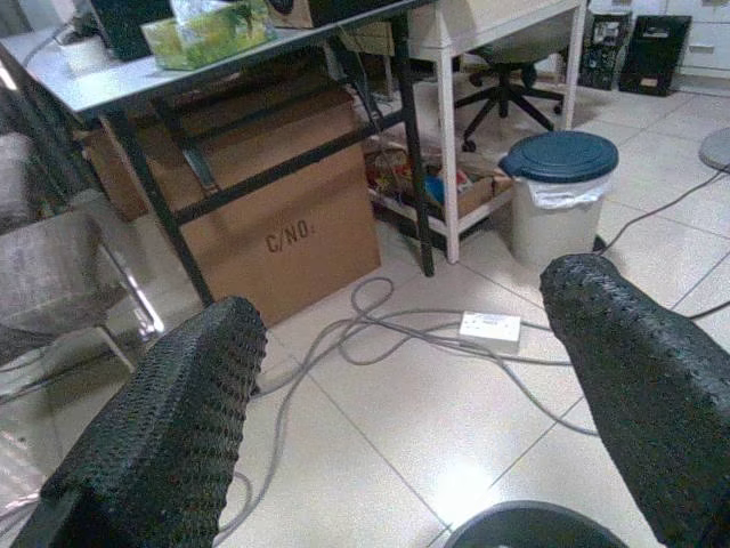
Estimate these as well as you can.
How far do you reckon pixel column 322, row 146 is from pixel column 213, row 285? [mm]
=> My estimate is 412 mm.
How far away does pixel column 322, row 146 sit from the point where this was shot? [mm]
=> That's 956 mm.
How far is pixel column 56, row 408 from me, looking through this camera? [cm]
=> I'd say 113.1 cm.
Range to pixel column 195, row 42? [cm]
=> 69.6 cm from the camera.
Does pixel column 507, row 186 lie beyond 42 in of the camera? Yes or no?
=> Yes
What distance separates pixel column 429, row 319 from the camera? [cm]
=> That's 117.7 cm.
